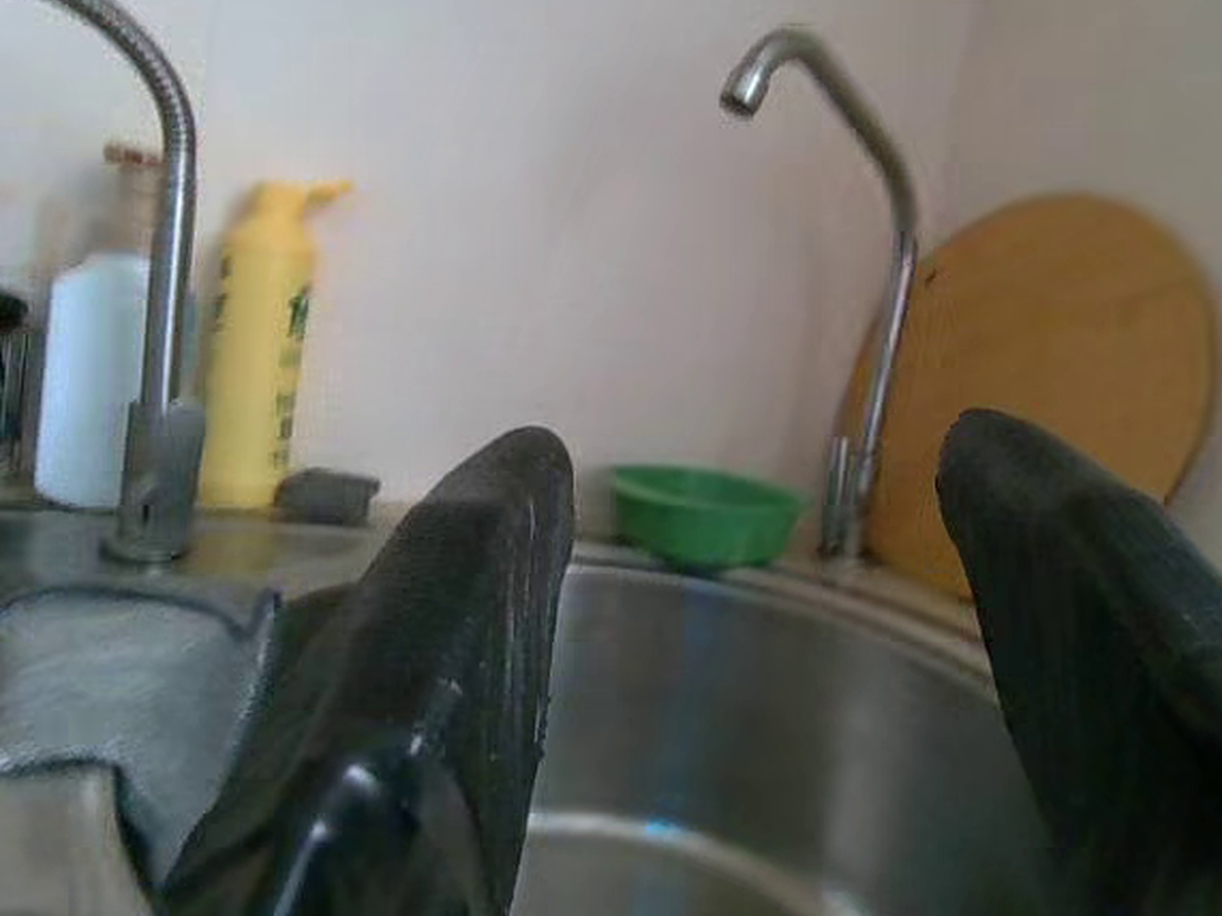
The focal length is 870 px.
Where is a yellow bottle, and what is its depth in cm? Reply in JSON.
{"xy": [251, 371], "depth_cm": 49.6}
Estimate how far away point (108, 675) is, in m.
0.293
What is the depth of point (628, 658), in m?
0.521
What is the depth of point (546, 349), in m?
0.626
